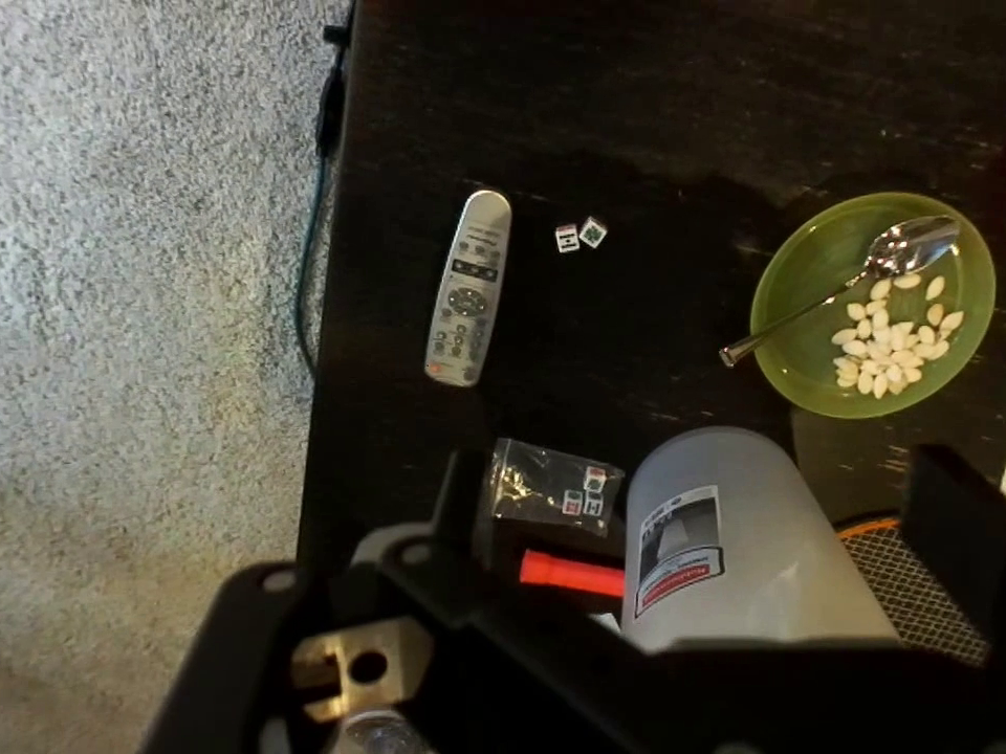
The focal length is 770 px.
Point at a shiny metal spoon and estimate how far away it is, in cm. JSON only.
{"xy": [901, 251], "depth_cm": 58.0}
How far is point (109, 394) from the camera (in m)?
1.131
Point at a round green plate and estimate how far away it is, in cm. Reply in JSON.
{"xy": [812, 263], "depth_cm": 60.0}
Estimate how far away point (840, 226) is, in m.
0.584
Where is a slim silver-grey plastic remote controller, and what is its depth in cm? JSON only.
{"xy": [468, 290], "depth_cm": 59.4}
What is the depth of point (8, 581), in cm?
129.2
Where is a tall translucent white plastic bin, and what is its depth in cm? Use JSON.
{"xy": [749, 534], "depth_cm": 48.6}
